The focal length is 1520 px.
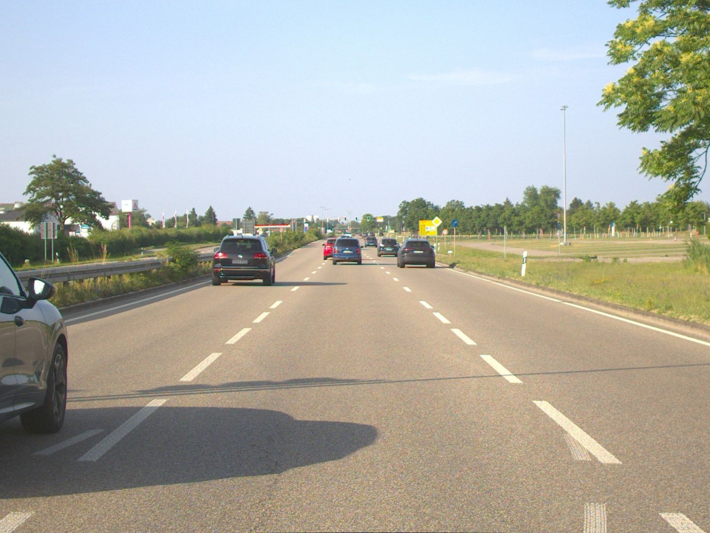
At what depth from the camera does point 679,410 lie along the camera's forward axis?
13896mm

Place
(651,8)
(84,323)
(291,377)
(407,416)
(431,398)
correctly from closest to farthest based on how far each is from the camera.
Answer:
(407,416) → (431,398) → (291,377) → (84,323) → (651,8)

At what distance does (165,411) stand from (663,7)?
24345 mm

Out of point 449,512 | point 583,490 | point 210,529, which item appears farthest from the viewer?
point 583,490

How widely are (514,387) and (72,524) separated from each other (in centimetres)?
836

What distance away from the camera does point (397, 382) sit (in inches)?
647

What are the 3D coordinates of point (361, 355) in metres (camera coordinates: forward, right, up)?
(20.18, 0.09, -1.17)

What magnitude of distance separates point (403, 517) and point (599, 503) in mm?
1288

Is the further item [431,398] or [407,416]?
[431,398]

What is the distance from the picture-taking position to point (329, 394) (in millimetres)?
15118

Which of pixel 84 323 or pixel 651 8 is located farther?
pixel 651 8

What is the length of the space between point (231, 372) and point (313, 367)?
129 centimetres

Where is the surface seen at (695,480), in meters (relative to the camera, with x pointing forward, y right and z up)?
(9.77, 2.19, -1.37)

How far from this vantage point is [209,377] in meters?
16.7

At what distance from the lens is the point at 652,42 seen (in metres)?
36.2

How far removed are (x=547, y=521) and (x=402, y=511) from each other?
817 millimetres

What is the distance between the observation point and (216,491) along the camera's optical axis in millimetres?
9207

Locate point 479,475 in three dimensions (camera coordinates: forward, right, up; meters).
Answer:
(10.00, 0.82, -1.36)

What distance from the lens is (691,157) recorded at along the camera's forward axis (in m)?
38.3

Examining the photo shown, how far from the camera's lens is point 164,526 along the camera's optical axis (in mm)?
8153

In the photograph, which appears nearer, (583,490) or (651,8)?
(583,490)

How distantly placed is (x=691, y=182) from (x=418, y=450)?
28.7m

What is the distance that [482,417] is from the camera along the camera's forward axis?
13.1 m
